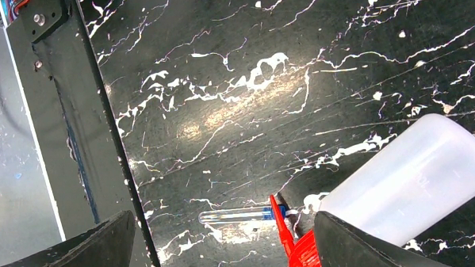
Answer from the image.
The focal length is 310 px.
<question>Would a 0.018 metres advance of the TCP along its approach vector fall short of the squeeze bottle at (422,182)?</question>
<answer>Yes</answer>
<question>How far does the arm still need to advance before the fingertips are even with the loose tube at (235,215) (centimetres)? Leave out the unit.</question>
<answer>8.4</answer>
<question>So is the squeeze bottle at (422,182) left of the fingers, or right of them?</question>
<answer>right</answer>
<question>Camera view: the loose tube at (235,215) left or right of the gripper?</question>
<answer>right</answer>
